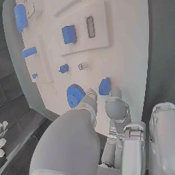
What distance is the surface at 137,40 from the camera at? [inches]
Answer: 4.0
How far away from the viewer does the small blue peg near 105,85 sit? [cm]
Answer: 13.6
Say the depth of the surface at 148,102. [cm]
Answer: 12.2
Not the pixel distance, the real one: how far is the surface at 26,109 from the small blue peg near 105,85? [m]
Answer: 1.423
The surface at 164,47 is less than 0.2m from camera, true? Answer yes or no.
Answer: Yes.
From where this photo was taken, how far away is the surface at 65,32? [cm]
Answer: 13.7
